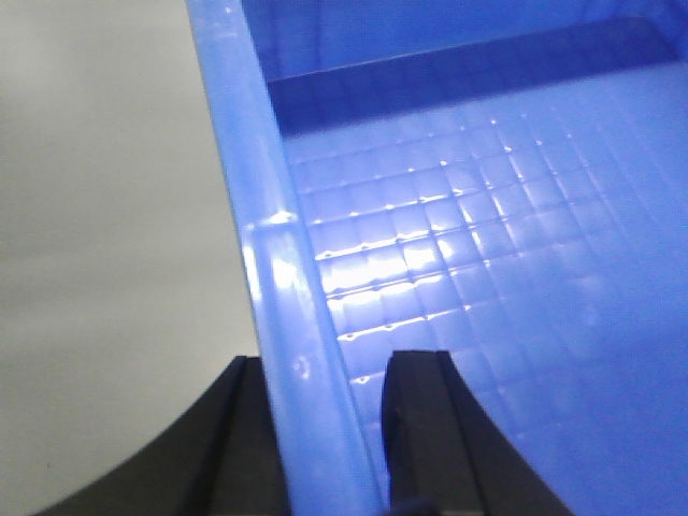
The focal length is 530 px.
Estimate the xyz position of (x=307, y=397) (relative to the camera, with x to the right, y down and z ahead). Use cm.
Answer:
(-0.5, 3.2, 10.4)

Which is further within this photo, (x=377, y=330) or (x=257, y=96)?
(x=377, y=330)

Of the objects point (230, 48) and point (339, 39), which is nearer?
point (230, 48)

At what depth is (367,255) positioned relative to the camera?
28.7 cm

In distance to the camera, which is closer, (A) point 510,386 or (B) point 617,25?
(A) point 510,386

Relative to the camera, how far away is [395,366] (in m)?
0.10

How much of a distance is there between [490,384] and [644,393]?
0.07 meters

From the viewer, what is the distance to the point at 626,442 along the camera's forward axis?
243 millimetres

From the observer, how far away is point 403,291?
0.27 meters

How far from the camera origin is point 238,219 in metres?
0.14

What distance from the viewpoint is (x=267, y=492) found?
0.259ft

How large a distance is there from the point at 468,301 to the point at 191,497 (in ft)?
0.72

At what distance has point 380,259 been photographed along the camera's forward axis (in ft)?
0.93

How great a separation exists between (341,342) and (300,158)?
0.11m

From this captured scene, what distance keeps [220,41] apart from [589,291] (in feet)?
0.72

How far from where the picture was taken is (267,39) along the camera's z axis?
318mm

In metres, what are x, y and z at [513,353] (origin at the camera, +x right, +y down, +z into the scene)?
(0.087, 0.057, 0.257)

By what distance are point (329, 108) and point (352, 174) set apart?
0.05 metres

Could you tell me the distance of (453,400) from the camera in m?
0.09

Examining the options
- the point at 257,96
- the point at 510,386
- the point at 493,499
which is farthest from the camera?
the point at 510,386

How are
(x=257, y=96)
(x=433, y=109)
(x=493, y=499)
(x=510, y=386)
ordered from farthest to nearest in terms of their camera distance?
1. (x=433, y=109)
2. (x=510, y=386)
3. (x=257, y=96)
4. (x=493, y=499)

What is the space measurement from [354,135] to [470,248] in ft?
0.32

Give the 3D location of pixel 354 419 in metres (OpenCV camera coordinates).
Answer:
(0.005, 0.038, 0.109)
